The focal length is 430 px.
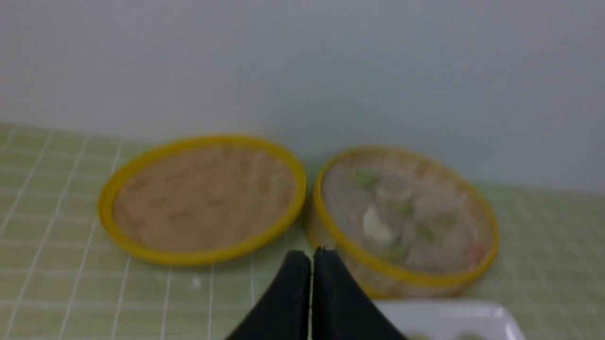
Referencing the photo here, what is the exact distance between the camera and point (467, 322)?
52.9cm

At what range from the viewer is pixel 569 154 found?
74.4 cm

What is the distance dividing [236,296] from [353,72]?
331 mm

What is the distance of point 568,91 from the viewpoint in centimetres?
63.5

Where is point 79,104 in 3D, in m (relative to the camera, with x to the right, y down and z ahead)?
(-0.312, -0.099, 0.593)

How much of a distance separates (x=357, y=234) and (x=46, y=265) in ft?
1.176

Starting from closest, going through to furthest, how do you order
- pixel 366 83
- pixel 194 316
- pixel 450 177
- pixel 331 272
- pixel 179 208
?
pixel 331 272
pixel 194 316
pixel 179 208
pixel 366 83
pixel 450 177

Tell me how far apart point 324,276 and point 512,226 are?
2.227ft

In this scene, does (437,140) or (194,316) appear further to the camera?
(437,140)

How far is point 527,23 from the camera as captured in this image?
0.547 m

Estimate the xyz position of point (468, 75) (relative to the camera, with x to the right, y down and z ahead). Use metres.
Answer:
(0.230, -0.141, 0.602)

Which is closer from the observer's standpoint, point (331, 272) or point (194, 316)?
point (331, 272)

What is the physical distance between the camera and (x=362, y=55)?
566 mm

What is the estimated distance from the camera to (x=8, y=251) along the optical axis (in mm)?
461

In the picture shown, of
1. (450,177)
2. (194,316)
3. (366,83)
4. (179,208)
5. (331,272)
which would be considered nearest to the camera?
(331,272)

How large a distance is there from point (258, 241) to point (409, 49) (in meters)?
0.320

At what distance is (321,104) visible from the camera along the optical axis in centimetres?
62.4

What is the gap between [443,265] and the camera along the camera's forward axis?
1.820 ft

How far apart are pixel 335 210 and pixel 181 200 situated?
201 mm

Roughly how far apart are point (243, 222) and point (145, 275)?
12.2cm

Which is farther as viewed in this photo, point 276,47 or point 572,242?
point 572,242

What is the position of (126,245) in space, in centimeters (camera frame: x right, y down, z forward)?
(-19.2, 7.6, 46.0)

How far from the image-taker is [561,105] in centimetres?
65.6
